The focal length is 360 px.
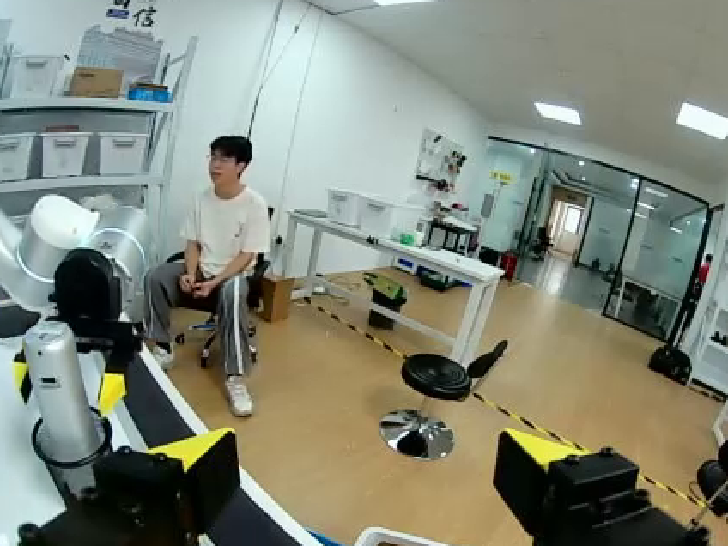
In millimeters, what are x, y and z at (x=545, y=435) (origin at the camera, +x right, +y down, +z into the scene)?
(1057, 915, 1749)

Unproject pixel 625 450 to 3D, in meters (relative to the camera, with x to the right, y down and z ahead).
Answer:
(1.652, 1.061, 1.612)

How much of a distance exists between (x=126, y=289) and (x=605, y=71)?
4055 mm

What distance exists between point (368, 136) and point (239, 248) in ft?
8.042

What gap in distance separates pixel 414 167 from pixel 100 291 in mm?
4603

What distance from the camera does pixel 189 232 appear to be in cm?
184.3

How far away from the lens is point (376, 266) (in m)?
4.640

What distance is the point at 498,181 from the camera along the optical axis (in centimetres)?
598.1

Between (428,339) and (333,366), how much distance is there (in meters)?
0.977

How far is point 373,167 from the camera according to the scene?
3.958m

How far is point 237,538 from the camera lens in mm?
270

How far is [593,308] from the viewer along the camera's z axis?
5.176 meters

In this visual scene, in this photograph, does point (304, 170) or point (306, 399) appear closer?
point (306, 399)

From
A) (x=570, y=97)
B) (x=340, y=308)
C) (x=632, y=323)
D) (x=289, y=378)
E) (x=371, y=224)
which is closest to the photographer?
(x=289, y=378)

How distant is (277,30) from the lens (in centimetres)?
249.2

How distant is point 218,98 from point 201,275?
146.1cm

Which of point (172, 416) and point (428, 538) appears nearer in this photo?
point (172, 416)

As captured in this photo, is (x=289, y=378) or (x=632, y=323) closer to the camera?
(x=289, y=378)

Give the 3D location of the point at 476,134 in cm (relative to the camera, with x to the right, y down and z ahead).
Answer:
(190.5, -238.2, 565.8)

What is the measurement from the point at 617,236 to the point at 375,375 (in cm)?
523.8

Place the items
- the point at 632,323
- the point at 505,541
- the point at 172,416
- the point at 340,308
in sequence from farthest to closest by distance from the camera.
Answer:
the point at 632,323, the point at 340,308, the point at 505,541, the point at 172,416

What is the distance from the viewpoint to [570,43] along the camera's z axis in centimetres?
239.3

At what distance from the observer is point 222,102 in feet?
7.847
